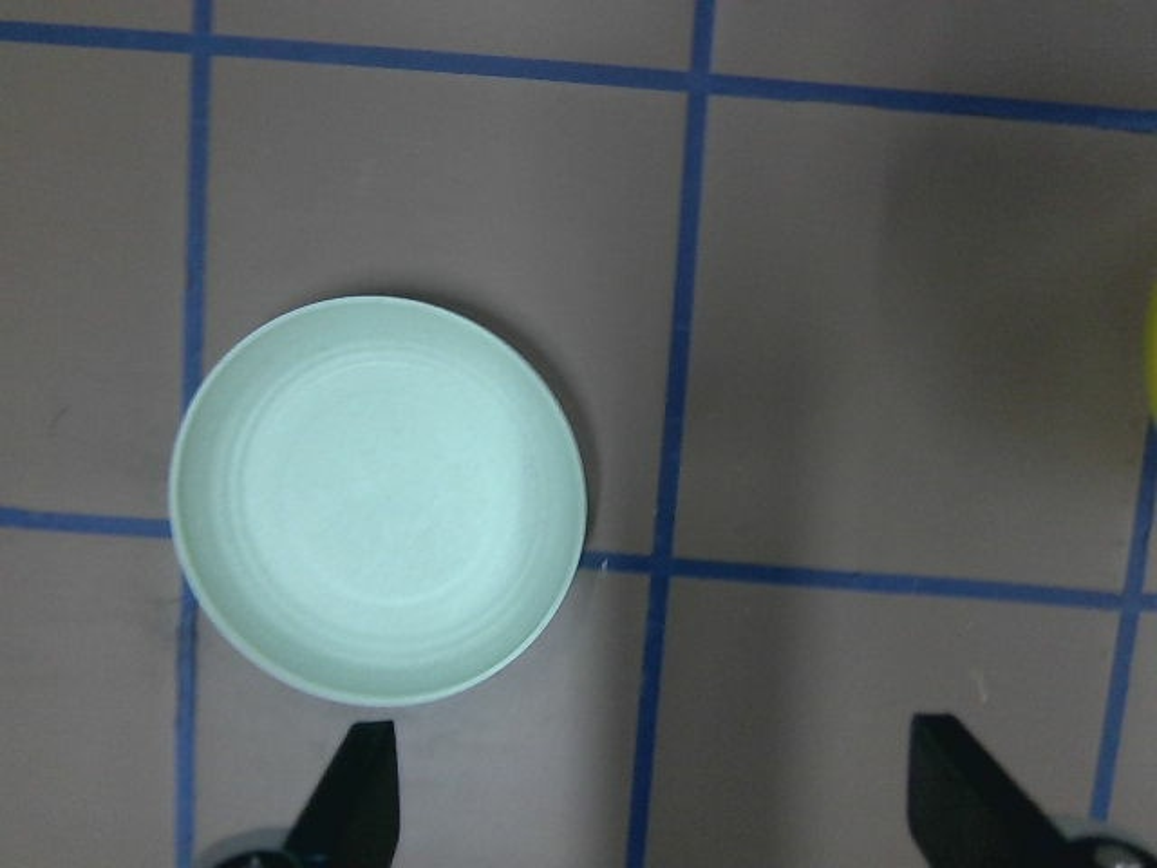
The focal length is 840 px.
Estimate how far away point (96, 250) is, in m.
0.46
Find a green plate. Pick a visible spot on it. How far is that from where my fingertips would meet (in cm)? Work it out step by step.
Where the fingertips would meet: pixel (648, 737), depth ≈ 16.0 cm
Green plate: pixel (380, 496), depth ≈ 46.4 cm
Ahead = object depth - fingertip depth = 46.4 - 16.0 = 30.4 cm
Right of the fingertips ≈ -12.6 cm
Down from the fingertips ≈ -2.3 cm
Straight-line distance = √(ahead² + right² + down²) = √(30.4² + (-12.6)² + (-2.3)²) = 33.0 cm
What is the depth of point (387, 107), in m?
0.45
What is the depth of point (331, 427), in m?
0.46
